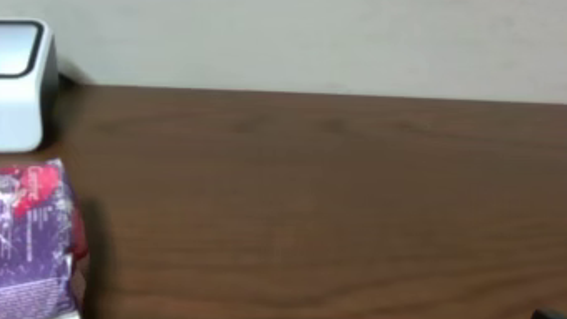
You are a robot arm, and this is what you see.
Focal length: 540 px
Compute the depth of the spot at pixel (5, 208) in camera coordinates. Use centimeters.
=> 29.4 cm
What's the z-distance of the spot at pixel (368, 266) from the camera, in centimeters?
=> 36.9 cm
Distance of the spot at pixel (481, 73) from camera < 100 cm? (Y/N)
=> Y
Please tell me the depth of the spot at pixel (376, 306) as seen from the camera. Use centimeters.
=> 33.7 cm
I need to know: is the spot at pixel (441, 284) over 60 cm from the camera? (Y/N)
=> N
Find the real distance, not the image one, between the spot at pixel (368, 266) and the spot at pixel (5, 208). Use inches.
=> 9.1 in
